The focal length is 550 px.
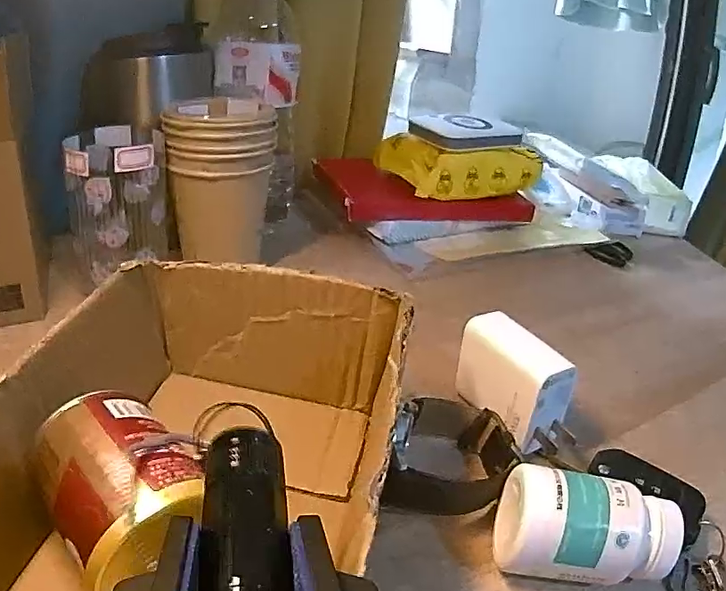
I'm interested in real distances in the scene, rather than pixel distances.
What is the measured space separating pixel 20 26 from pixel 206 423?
299 mm

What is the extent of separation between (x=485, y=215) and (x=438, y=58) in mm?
1979

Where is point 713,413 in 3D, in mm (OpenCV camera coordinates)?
(242, 64, 312)

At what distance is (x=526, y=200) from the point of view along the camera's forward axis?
487 mm

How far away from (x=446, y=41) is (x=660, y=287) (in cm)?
200.5

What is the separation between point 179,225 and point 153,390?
0.133 meters

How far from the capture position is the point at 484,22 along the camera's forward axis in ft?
7.009

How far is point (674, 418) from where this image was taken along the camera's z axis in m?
0.301

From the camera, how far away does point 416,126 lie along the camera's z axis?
0.447m

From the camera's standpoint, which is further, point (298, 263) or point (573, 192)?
point (573, 192)

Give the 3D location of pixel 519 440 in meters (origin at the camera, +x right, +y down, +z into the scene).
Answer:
(0.076, 0.065, 0.248)

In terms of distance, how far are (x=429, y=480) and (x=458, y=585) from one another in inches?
1.71

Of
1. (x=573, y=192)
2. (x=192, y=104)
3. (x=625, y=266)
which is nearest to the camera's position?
(x=192, y=104)

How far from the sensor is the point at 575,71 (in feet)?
7.297

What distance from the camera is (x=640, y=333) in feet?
1.256

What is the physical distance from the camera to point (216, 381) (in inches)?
10.41

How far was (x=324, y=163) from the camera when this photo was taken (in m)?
0.482

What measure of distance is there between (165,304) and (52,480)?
116mm

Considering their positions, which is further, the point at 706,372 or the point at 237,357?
the point at 706,372

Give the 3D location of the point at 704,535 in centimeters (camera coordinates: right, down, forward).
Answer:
(17.9, 10.6, 21.9)

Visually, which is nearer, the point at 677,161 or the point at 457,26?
the point at 677,161

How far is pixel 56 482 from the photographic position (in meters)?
0.146

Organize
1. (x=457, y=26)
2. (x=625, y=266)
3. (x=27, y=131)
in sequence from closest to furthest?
(x=27, y=131) → (x=625, y=266) → (x=457, y=26)
